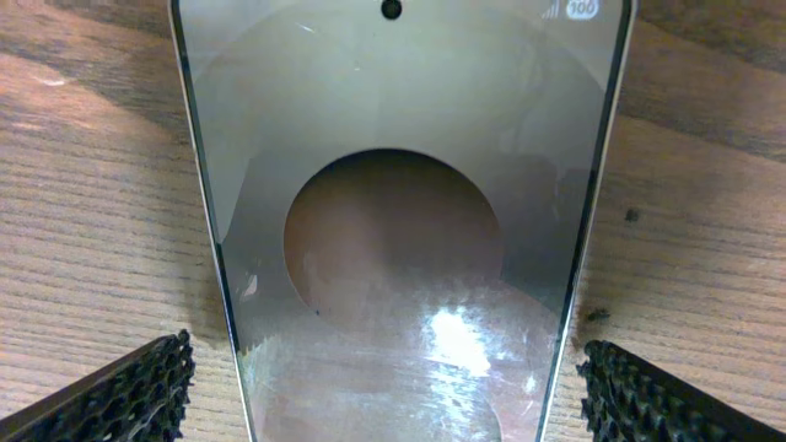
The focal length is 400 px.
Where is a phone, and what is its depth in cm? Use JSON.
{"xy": [399, 118], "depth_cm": 8.1}
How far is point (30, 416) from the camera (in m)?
0.062
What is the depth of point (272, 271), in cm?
9.6
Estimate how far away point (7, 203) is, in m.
0.092
